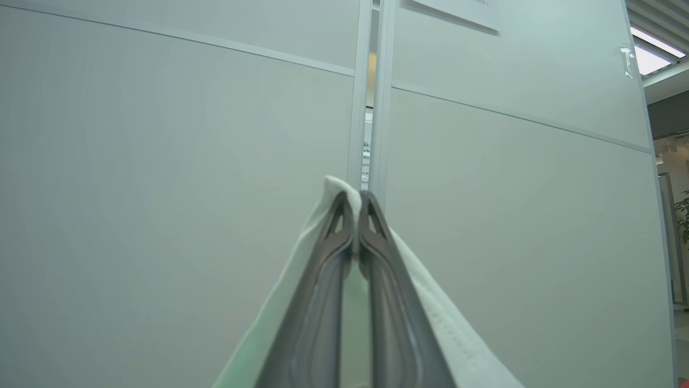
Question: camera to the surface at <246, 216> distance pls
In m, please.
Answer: approx. 0.466 metres

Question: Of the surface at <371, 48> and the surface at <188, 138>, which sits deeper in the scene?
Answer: the surface at <371, 48>

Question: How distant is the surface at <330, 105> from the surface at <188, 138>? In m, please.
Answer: approx. 0.264 metres

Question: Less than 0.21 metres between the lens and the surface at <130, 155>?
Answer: no

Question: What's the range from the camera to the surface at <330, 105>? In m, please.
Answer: approx. 0.525 metres

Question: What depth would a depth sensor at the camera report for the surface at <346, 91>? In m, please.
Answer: approx. 0.537 metres

